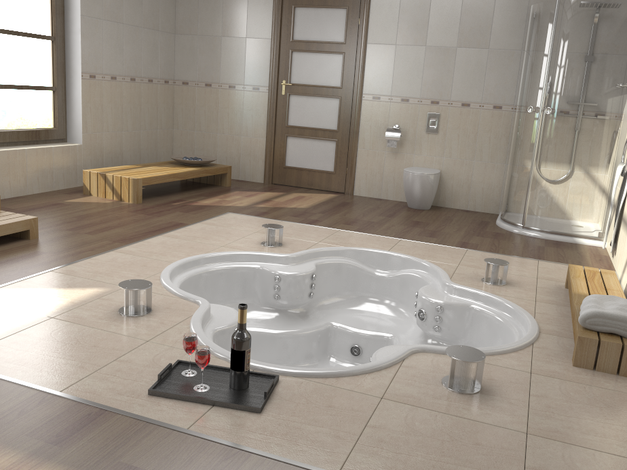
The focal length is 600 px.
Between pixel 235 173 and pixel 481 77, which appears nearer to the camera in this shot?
pixel 481 77

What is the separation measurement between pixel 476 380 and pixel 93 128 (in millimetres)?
4803

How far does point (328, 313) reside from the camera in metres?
4.04

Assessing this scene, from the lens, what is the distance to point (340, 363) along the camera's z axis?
3.86 meters

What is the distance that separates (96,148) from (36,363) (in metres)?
4.09

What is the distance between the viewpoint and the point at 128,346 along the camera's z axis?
7.98ft

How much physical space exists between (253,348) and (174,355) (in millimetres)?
1377

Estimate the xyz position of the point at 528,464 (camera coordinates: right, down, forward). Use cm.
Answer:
(65, 70, 182)

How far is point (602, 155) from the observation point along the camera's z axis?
15.6 ft

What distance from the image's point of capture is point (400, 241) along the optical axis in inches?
179

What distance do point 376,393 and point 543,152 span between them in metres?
3.44

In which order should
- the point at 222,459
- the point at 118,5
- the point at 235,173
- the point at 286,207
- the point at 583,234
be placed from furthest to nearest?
the point at 235,173
the point at 118,5
the point at 286,207
the point at 583,234
the point at 222,459

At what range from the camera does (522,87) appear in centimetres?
511

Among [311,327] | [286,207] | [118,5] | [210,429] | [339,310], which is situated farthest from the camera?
[118,5]

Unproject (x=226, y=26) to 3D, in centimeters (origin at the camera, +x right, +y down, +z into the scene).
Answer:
(-96, -230, 663)

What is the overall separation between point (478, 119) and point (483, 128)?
0.32ft

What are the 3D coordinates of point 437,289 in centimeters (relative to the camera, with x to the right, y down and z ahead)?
(75, 33, 362)

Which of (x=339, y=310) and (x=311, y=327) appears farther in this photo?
(x=339, y=310)

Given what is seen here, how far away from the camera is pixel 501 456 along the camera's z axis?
186 centimetres

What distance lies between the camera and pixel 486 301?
11.1 ft

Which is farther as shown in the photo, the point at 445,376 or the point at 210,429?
the point at 445,376

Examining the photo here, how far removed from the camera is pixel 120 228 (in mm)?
4327

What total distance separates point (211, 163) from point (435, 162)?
7.81 ft
